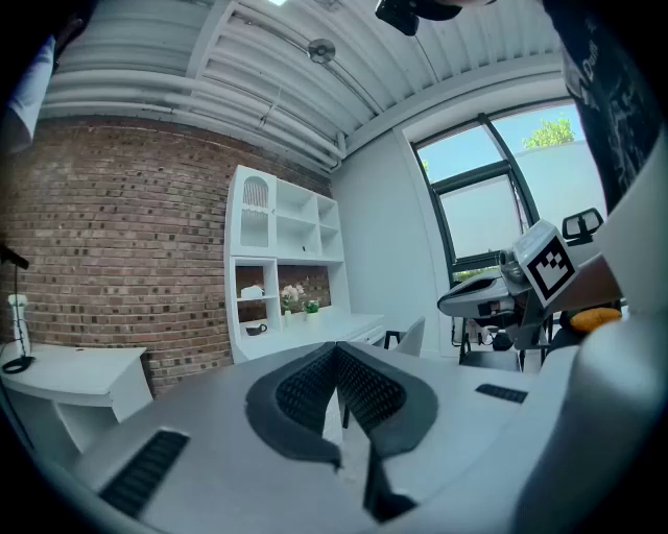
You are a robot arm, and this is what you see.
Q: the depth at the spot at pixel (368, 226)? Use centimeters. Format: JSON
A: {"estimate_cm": 163.0}
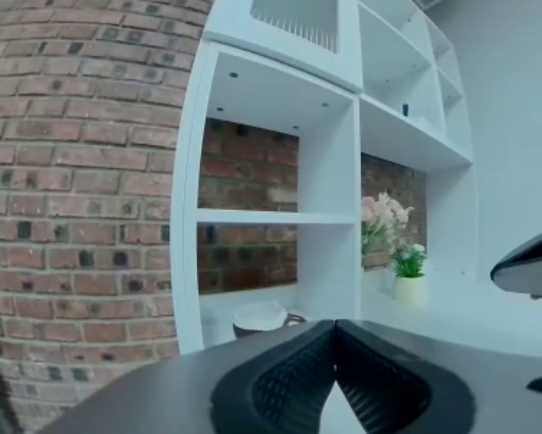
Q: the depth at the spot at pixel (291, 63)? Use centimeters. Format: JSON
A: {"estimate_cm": 31.8}
